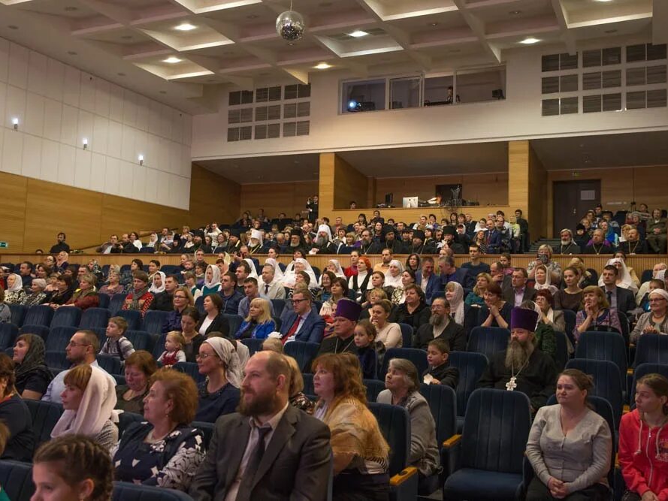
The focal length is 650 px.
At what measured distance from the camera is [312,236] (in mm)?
12356

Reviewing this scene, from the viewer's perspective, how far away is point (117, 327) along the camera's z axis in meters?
5.16

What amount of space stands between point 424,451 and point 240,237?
375 inches

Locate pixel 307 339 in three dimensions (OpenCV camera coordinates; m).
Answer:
(-0.22, 0.75, 5.44)

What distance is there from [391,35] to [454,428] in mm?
9954

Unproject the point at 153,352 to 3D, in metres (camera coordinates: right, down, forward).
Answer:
(-1.57, 0.89, 5.65)

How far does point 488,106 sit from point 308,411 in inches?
500

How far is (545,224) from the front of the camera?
1656cm

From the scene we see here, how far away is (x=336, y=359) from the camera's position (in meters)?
2.74

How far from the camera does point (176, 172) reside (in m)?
17.1

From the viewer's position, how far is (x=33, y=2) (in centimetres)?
1122

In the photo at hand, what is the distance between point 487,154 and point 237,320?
10775mm

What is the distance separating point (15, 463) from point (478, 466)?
2.37m

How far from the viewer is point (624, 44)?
42.6ft

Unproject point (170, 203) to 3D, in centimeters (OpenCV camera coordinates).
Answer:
(-429, -124, 1703)

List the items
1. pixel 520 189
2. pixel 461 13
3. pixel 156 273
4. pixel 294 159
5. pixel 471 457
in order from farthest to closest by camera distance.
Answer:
pixel 294 159, pixel 520 189, pixel 461 13, pixel 156 273, pixel 471 457

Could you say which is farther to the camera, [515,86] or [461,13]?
[515,86]

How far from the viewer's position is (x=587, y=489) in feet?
9.94

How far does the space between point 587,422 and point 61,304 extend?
6743 mm

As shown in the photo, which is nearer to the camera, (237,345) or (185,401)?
(185,401)

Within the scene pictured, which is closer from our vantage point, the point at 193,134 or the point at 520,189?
the point at 520,189

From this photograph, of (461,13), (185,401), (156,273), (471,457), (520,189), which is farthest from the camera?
(520,189)

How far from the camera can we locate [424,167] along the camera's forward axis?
17215 mm
